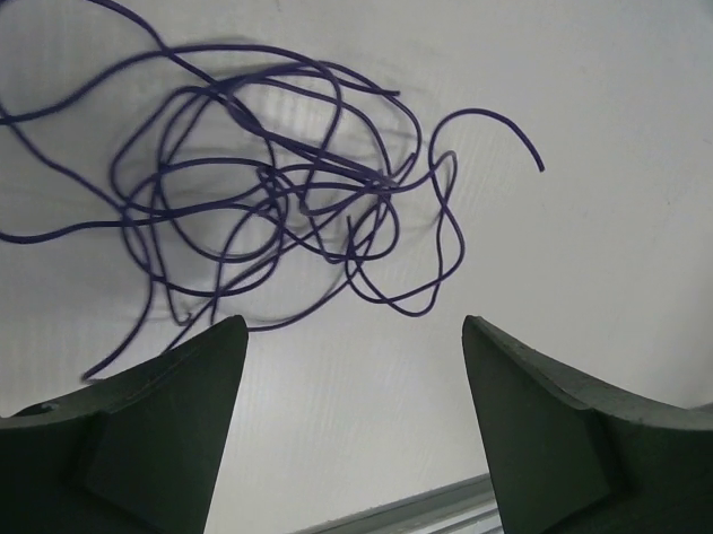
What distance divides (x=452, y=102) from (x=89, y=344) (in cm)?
16.7

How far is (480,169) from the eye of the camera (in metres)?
0.205

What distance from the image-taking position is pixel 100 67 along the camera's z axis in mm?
125

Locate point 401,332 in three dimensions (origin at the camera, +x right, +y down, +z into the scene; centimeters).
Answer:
(2.3, 3.4, 22.6)

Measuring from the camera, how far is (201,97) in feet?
0.458

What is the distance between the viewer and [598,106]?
0.729 ft

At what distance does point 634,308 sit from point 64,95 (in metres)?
0.368

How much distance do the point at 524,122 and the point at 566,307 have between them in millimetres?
138

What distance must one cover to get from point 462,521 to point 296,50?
362 millimetres

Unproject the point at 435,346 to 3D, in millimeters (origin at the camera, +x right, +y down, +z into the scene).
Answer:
(44, 44, 244)

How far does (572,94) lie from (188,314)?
0.200 meters

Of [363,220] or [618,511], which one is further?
[363,220]

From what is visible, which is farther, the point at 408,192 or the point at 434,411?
the point at 434,411

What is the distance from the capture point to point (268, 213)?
166 millimetres

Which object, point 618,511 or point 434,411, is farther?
point 434,411

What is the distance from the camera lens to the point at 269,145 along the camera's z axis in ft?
0.511

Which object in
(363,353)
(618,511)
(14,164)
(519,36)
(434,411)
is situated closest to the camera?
(618,511)

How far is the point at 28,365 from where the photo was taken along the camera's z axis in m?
0.150

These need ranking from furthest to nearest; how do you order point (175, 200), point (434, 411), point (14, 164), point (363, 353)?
point (434, 411) > point (363, 353) > point (175, 200) > point (14, 164)

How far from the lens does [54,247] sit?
139mm

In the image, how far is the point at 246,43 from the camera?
0.457ft

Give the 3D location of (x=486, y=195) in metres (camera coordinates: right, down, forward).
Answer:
(0.062, -0.034, 0.213)

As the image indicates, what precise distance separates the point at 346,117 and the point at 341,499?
8.74 inches
